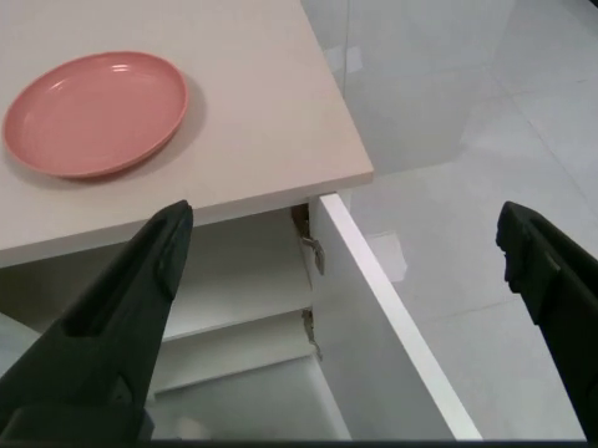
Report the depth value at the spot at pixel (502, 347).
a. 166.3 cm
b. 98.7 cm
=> b
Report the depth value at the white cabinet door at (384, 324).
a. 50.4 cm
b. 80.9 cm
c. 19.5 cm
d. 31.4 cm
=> d
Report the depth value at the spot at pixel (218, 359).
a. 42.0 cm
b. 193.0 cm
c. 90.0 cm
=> c
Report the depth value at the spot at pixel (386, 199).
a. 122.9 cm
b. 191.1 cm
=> a
